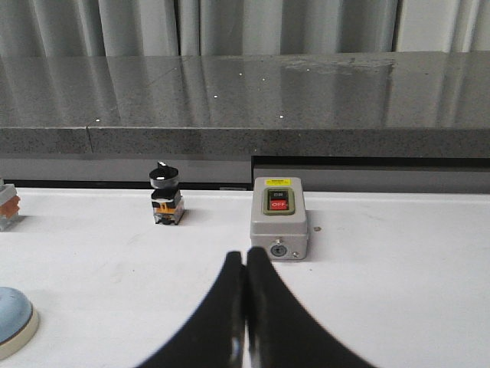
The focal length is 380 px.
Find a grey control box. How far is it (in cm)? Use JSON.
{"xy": [278, 224], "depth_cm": 37.5}
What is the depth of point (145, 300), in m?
0.353
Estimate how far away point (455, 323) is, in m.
0.317
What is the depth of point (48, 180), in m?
0.570
